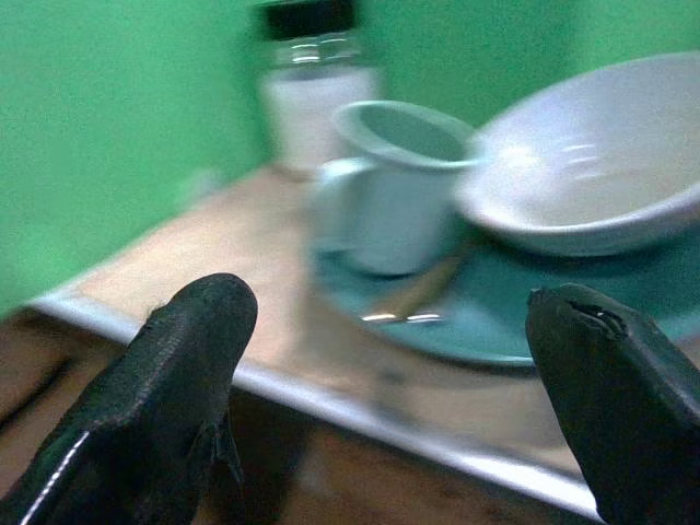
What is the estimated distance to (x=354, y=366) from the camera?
20.9 centimetres

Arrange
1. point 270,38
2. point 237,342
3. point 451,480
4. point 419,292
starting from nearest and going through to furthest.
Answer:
point 237,342, point 451,480, point 419,292, point 270,38

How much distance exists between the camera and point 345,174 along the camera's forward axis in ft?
0.672

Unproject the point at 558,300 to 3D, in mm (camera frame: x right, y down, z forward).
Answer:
(40, 7, 84)

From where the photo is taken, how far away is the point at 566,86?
10.76 inches

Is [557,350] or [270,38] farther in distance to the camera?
[270,38]

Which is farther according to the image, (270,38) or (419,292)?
(270,38)

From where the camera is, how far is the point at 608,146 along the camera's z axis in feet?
0.852

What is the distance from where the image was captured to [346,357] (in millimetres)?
214

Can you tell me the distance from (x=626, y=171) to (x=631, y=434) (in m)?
0.233

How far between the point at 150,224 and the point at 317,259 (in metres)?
0.189

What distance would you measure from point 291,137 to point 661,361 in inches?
14.04

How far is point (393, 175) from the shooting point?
20.1cm

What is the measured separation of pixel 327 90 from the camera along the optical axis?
35.6cm

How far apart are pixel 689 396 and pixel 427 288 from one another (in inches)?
6.53

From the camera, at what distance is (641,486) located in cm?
6.4

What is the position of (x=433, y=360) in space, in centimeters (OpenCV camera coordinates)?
(3.8, 4.4, 20.4)

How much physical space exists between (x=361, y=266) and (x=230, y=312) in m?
0.154

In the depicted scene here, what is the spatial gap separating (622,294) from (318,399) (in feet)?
0.494

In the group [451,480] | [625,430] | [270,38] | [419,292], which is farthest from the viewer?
[270,38]

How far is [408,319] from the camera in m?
0.206

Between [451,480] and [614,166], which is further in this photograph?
[614,166]

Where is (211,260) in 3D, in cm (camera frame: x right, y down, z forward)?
(-9.8, -0.3, 30.9)
